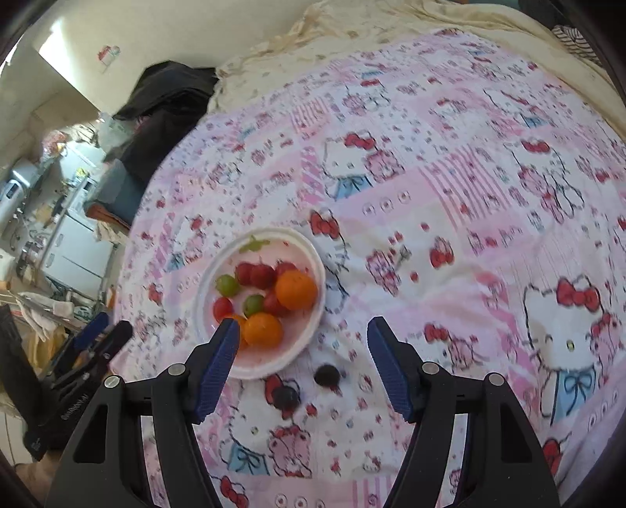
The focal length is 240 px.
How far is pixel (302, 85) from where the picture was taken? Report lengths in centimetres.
Around 54.0 cm
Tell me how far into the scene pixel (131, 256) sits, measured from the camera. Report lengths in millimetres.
Around 440 mm
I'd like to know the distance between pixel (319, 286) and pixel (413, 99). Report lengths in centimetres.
Around 35.9 cm
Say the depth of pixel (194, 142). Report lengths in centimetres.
Around 59.3 cm
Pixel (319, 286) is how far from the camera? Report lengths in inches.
Around 9.9 in
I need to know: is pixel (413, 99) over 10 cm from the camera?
Yes
